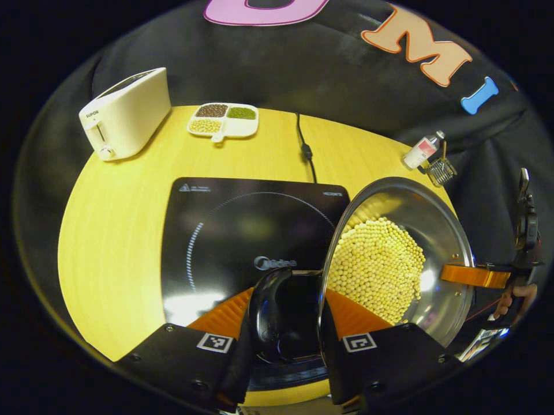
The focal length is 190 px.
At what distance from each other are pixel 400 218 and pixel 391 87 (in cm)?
44.5

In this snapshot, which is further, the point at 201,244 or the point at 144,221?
the point at 144,221

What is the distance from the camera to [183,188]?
228 mm

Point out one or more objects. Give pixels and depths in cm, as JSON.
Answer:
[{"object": "pot", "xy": [441, 214], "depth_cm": 16.9}, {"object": "induction cooktop", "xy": [241, 225], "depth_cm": 21.9}]

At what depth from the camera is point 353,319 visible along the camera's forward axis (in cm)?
7.9

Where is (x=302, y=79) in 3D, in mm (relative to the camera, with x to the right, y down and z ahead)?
(55, -362, 350)

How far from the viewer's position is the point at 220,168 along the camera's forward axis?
317 mm

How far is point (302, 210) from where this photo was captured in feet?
0.82

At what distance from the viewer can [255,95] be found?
0.40 metres

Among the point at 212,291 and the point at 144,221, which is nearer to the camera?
the point at 212,291

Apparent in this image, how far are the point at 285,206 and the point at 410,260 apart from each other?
0.20 metres

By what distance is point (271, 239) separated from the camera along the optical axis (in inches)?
8.65

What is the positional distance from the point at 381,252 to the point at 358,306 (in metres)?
0.12

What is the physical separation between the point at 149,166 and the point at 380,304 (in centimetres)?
43.4

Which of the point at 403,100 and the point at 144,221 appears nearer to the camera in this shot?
the point at 144,221

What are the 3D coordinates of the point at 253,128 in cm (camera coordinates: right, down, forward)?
(-5.6, -20.2, 37.8)

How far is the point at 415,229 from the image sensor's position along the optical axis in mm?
206

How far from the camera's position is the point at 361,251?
0.19m
